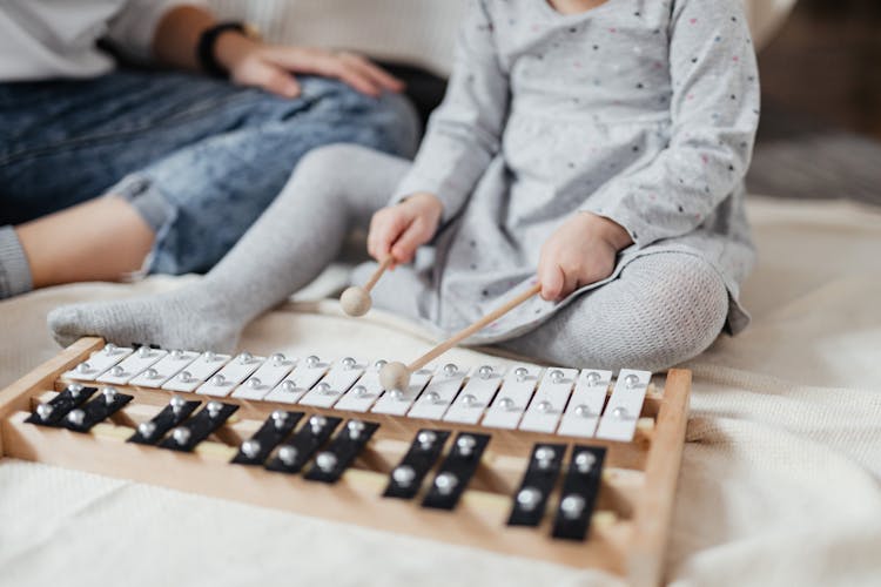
How far from the black wristband at pixel (210, 45) is the wooden mallet at pixel (404, 371) in m? 0.619 m
Let me know the depth of the black wristband. Report lengths in m. 1.461 m
what depth is the wooden mallet at pixel (404, 371) at
Report lengths in m. 0.977 m
Out of the point at (610, 406) and the point at (626, 129), which is closer in? the point at (610, 406)
What depth would a depth sensor at the camera report for the point at (301, 93) in m? 1.384 m
